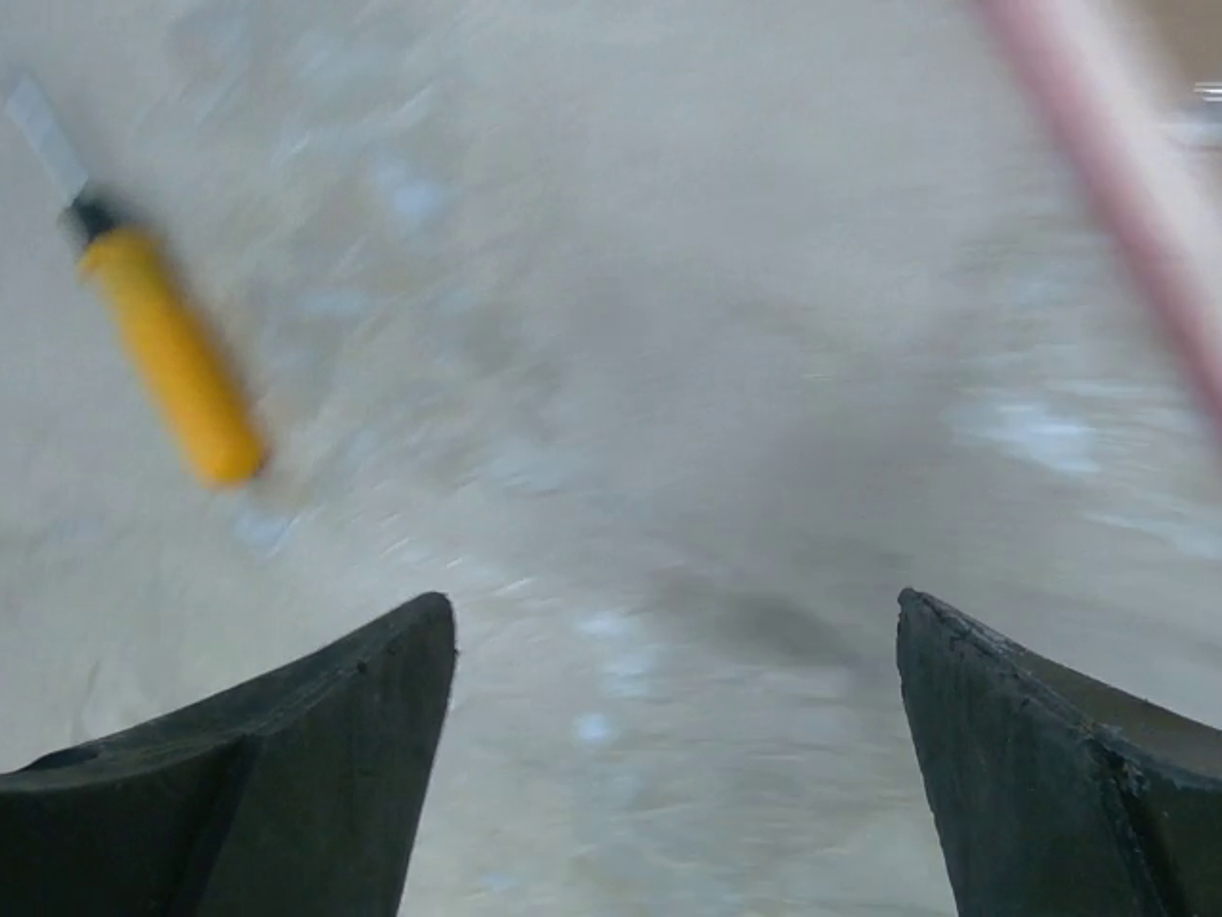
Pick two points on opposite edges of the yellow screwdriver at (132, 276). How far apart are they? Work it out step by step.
True span ≈ 1.8 cm
Edges: (103, 293), (163, 259)
Span in the image = √((163 - 103)² + (293 - 259)²) = 69 px
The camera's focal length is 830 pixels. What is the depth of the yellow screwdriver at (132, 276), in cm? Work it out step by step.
Depth = focal length · true span / span in the image = 830 · 1.8 / 69 = 21.7 cm
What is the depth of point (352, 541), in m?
0.23
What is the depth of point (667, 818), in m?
0.21
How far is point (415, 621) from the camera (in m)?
0.12
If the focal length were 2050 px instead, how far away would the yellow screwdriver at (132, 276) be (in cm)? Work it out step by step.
Depth = focal length · true span / span in the image = 2050 · 1.8 / 69 = 53.5 cm
